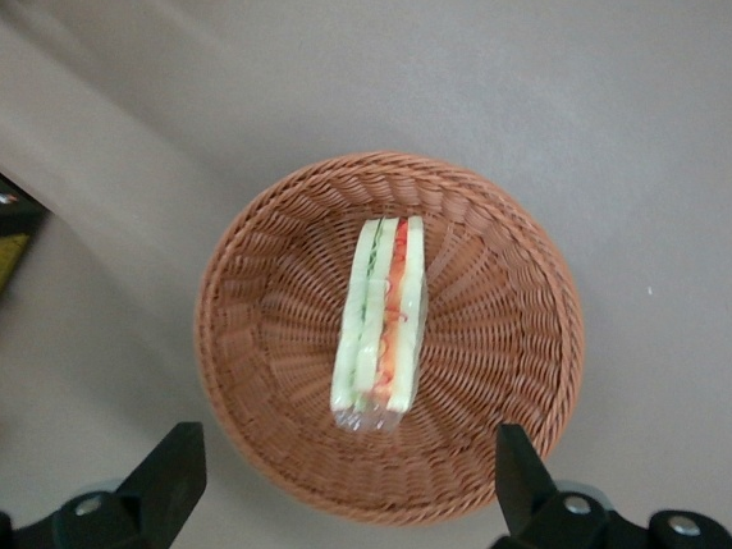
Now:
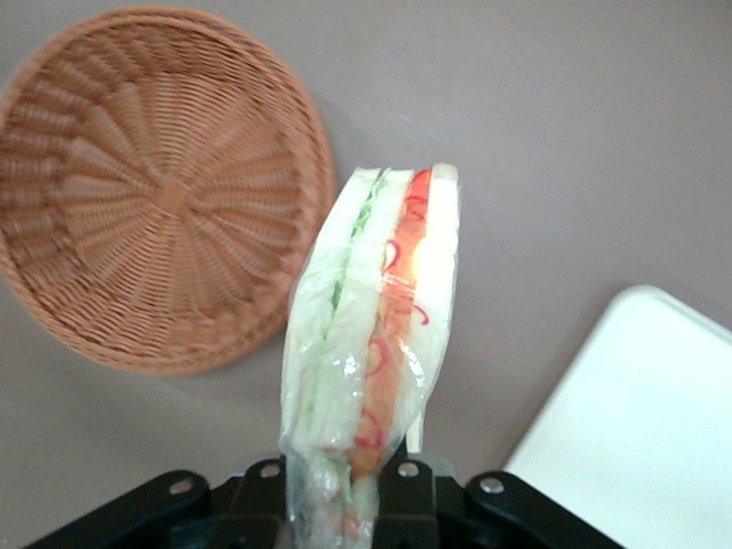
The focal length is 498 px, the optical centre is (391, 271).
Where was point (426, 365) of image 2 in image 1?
moved
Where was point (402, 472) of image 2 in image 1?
on the gripper
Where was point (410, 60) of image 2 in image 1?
[671, 229]
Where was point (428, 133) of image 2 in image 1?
[672, 310]
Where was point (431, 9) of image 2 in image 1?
[711, 176]
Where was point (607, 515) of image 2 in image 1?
out of view
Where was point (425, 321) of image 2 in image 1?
moved
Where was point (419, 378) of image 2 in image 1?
moved
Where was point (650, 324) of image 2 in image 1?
out of view
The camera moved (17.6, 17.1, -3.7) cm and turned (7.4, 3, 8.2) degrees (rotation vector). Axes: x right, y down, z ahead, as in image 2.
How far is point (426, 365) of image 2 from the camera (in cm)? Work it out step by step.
Match in image 1: it moved, so can't triangulate
Estimated depth ≈ 13.9 cm
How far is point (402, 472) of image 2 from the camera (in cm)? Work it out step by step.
Match in image 1: it moves with the camera, so can't triangulate
Estimated depth ≈ 11.5 cm
